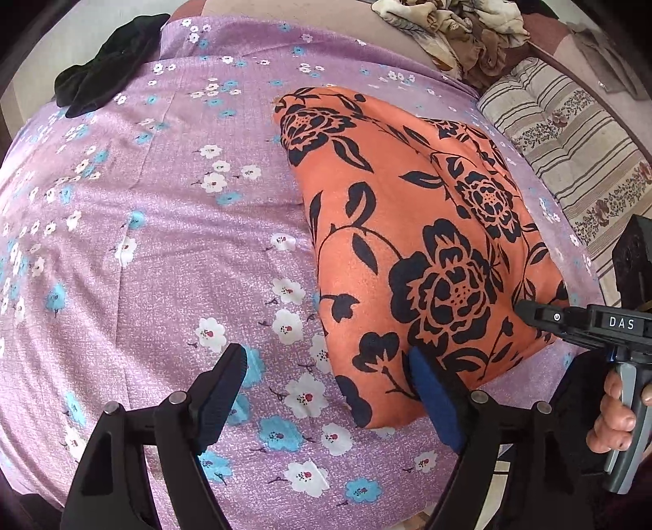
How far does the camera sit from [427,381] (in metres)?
0.087

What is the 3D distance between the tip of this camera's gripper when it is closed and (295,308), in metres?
0.030

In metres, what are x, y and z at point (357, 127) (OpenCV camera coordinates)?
(0.022, -0.103, 0.146)

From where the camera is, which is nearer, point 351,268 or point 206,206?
point 351,268

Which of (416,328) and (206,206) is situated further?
(206,206)

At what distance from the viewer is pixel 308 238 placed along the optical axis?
173 millimetres

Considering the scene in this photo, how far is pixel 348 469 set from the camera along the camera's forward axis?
0.110 m

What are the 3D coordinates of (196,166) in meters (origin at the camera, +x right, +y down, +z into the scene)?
(-0.119, -0.105, 0.192)

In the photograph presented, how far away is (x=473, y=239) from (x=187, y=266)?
0.601 ft

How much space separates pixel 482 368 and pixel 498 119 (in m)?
0.709

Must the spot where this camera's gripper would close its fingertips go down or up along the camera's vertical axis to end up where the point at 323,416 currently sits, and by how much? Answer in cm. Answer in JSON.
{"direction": "down", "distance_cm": 3.9}

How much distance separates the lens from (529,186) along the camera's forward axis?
1.077ft

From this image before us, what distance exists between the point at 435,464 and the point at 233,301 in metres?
0.167

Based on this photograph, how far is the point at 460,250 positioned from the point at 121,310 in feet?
0.697

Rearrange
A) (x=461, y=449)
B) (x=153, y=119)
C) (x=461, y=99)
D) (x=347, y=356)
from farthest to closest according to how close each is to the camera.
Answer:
(x=461, y=99) → (x=153, y=119) → (x=347, y=356) → (x=461, y=449)

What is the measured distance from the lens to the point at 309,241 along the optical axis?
0.173 meters

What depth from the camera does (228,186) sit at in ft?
0.617

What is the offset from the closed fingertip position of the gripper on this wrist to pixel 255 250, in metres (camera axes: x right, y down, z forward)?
(-0.047, -0.055, 0.033)

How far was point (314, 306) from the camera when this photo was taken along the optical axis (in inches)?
5.96

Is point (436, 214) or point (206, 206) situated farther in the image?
point (206, 206)

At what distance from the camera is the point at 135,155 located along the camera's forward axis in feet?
0.613

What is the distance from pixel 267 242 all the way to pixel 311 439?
0.128 m

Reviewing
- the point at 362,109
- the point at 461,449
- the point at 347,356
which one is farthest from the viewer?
the point at 362,109

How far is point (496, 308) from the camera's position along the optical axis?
0.406ft

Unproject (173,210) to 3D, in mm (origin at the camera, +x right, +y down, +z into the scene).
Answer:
(-117, -53, 162)

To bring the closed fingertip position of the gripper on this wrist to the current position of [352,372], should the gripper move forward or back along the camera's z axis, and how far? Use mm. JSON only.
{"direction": "back", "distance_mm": 22}

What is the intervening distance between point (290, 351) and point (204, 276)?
0.239ft
